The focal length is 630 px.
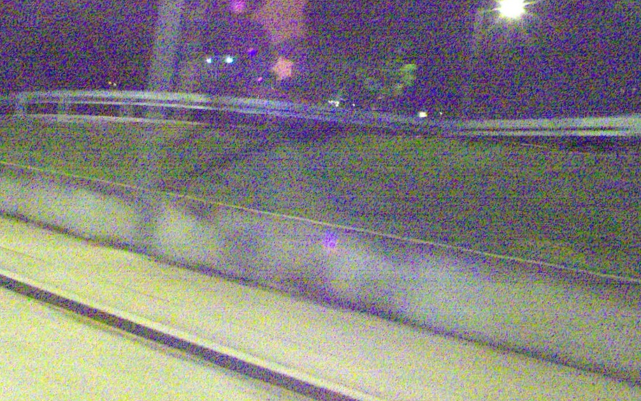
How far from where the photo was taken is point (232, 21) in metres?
12.6

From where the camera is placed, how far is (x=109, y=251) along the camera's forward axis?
29.8ft

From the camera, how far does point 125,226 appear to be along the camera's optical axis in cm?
943

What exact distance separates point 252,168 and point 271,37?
112ft

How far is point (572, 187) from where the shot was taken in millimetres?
8537

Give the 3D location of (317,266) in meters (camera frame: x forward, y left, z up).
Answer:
(7.73, 0.05, -0.77)

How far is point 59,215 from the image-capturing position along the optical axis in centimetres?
1032

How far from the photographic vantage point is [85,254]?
28.2ft

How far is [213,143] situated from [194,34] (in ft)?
6.48

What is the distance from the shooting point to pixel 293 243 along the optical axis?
25.9 ft

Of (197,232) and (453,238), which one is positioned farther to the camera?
(197,232)

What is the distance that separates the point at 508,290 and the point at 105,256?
17.5 feet

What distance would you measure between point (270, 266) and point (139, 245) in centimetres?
225

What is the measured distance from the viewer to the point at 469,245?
7.05 metres

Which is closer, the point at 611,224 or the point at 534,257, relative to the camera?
the point at 534,257

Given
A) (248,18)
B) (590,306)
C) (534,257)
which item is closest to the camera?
(590,306)

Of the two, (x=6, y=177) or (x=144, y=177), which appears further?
(x=6, y=177)

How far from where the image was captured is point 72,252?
8648 millimetres

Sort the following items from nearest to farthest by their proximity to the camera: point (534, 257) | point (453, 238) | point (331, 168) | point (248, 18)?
point (534, 257) < point (453, 238) < point (331, 168) < point (248, 18)

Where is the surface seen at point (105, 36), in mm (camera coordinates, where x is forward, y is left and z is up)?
(36176, 12801, 9367)

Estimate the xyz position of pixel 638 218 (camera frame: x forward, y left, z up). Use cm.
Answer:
(754, -365, -18)

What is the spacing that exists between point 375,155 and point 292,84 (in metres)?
33.9

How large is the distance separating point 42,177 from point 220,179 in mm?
3398
